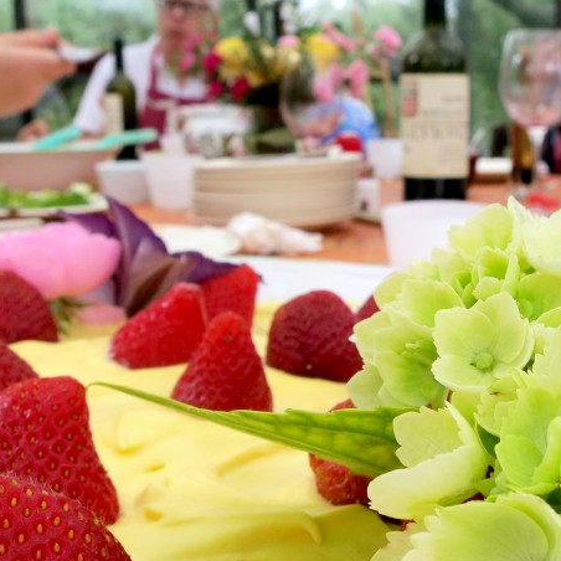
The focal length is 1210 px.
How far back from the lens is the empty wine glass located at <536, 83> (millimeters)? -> 1564 mm
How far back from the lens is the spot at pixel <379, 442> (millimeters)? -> 577 mm
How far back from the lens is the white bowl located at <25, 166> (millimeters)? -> 1683 mm
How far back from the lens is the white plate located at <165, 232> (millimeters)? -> 1135 mm
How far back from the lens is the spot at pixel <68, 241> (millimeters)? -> 910 mm
